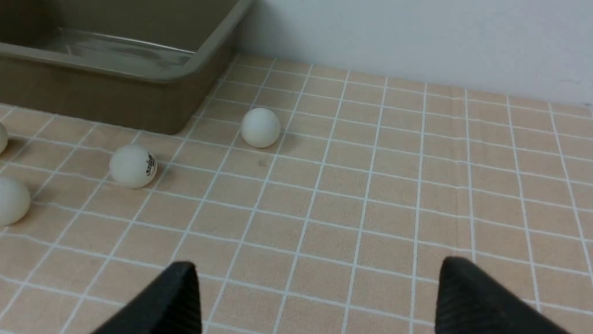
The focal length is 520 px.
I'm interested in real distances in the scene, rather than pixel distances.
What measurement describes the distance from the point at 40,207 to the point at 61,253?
0.197ft

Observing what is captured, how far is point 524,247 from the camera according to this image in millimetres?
450

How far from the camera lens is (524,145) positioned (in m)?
0.557

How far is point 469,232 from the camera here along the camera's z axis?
1.509 feet

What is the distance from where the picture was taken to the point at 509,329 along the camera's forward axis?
8.4cm

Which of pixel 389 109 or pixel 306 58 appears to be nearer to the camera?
pixel 389 109

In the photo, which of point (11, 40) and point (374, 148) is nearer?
point (374, 148)

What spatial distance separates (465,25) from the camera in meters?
0.589

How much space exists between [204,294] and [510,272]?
9.71 inches

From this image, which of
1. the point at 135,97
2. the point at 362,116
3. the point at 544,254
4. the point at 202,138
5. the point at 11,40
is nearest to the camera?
the point at 544,254

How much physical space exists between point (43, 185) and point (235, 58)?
11.12 inches

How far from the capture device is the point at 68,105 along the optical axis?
1.773ft

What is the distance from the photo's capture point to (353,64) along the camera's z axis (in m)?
0.656

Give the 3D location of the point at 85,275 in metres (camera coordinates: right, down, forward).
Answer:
(-0.163, 0.083, 0.410)

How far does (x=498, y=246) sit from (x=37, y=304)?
0.368 meters

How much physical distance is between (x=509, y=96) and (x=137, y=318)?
24.31 inches

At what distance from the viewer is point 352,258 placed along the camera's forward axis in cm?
43.3

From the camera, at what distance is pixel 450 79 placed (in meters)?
0.637

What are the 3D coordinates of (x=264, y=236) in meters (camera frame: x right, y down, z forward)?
(-0.027, 0.059, 0.446)

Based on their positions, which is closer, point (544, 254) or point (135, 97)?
point (544, 254)

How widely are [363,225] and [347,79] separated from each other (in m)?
0.240

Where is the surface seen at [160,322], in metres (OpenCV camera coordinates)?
(-0.023, 0.026, 0.090)

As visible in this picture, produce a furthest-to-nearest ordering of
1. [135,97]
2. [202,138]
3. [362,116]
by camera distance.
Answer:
1. [362,116]
2. [202,138]
3. [135,97]
